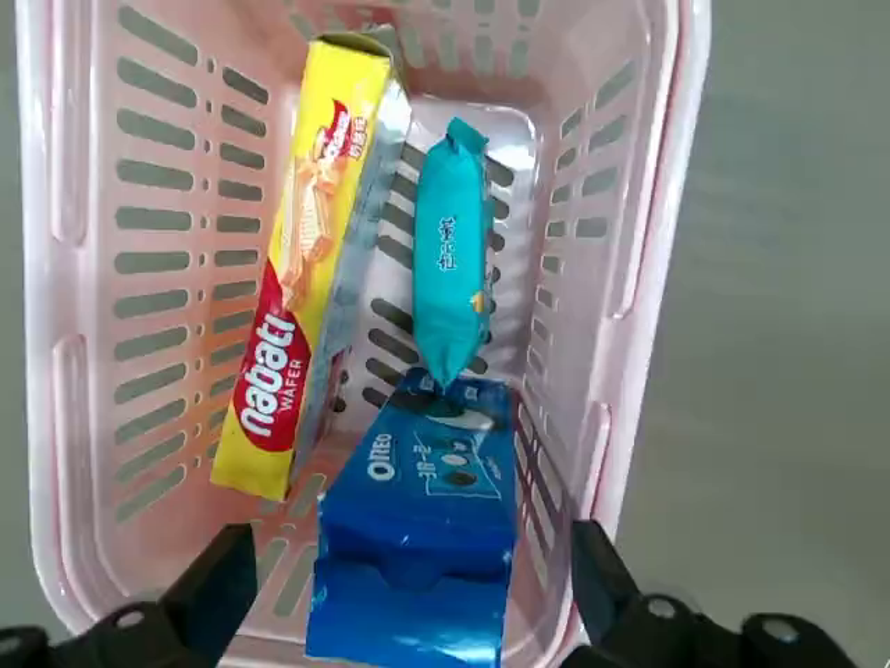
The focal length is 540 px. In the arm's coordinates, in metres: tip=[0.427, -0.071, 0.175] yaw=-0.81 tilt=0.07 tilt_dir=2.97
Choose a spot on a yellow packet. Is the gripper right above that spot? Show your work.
Yellow packet: at (298, 343)
Going straight down, the gripper lands at: (417, 525)
Error right in the image ~ -0.058 m
Error up in the image ~ 0.040 m
Image right, in the arm's axes = (cos(yaw), sin(yaw)) = (cos(-0.81), sin(-0.81)) = (0.689, -0.724)
Image up, in the arm's axes = (-sin(yaw), cos(yaw)) = (0.724, 0.689)
Move = error right * image right + error up * image up = -0.058 * (0.689, -0.724) + 0.040 * (0.724, 0.689) = (-0.011, 0.070) m
New position = tip + move = (0.427, -0.071) + (-0.011, 0.070) = (0.416, -0.001) m
Length of the move = sqrt((-0.011)**2 + 0.070**2) = 0.071 m
Lined up (within 0.02 m)? 0.071 >= 0.02, so no
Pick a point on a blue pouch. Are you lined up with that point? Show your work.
Blue pouch: at (417, 558)
Going straight down, the gripper lands at: (417, 525)
Error right in the image ~ 0.000 m
Error up in the image ~ -0.010 m
Image right, in the arm's axes = (cos(yaw), sin(yaw)) = (cos(-0.81), sin(-0.81)) = (0.689, -0.724)
Image up, in the arm's axes = (-sin(yaw), cos(yaw)) = (0.724, 0.689)
Move = error right * image right + error up * image up = 0.000 * (0.689, -0.724) + (-0.010) * (0.724, 0.689) = (-0.007, -0.007) m
New position = tip + move = (0.427, -0.071) + (-0.007, -0.007) = (0.420, -0.078) m
Length of the move = sqrt((-0.007)**2 + (-0.007)**2) = 0.010 m
Lined up (within 0.02 m)? 0.010 < 0.02, so yes
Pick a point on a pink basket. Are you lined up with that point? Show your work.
Pink basket: at (82, 280)
Going straight down, the gripper lands at: (417, 525)
Error right in the image ~ -0.117 m
Error up in the image ~ 0.070 m
Image right, in the arm's axes = (cos(yaw), sin(yaw)) = (cos(-0.81), sin(-0.81)) = (0.689, -0.724)
Image up, in the arm's axes = (-sin(yaw), cos(yaw)) = (0.724, 0.689)
Move = error right * image right + error up * image up = -0.117 * (0.689, -0.724) + 0.070 * (0.724, 0.689) = (-0.030, 0.133) m
New position = tip + move = (0.427, -0.071) + (-0.030, 0.133) = (0.397, 0.062) m
Length of the move = sqrt((-0.030)**2 + 0.133**2) = 0.136 m
Lined up (within 0.02 m)? 0.136 >= 0.02, so no
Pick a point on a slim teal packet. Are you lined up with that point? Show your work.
Slim teal packet: at (455, 272)
Going straight down, the gripper lands at: (417, 525)
Error right in the image ~ 0.005 m
Error up in the image ~ 0.068 m
Image right, in the arm's axes = (cos(yaw), sin(yaw)) = (cos(-0.81), sin(-0.81)) = (0.689, -0.724)
Image up, in the arm's axes = (-sin(yaw), cos(yaw)) = (0.724, 0.689)
Move = error right * image right + error up * image up = 0.005 * (0.689, -0.724) + 0.068 * (0.724, 0.689) = (0.053, 0.043) m
New position = tip + move = (0.427, -0.071) + (0.053, 0.043) = (0.480, -0.028) m
Length of the move = sqrt(0.053**2 + 0.043**2) = 0.068 m
Lined up (within 0.02 m)? 0.068 >= 0.02, so no
